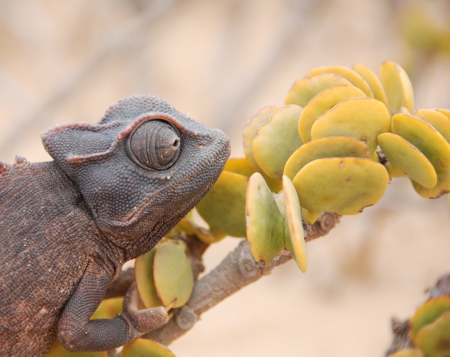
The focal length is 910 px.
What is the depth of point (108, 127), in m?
0.26
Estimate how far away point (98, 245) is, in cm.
26.5
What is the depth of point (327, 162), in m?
0.21
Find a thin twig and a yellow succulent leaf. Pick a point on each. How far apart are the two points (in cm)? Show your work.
Thin twig: at (229, 282), depth ≈ 24.6 cm
Yellow succulent leaf: at (294, 225), depth ≈ 20.0 cm
Difference in the image plane ≈ 2.3 cm
Depth difference = 24.6 − 20.0 = 4.6 cm
Straight-line distance = √(difference in the image plane² + depth difference²) = √(2.3² + 4.6²) = 5.1 cm
